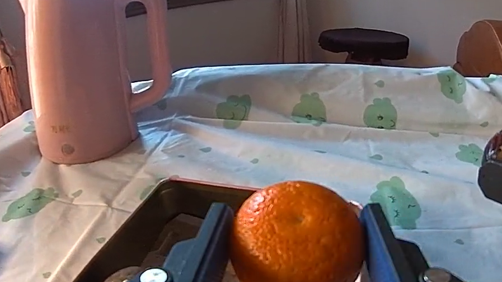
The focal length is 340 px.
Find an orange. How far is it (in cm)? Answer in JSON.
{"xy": [297, 238], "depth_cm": 9.8}
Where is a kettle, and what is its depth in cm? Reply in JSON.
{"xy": [85, 104], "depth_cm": 33.4}
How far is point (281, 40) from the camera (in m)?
2.43
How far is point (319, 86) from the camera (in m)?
0.45
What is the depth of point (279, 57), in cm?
247.5
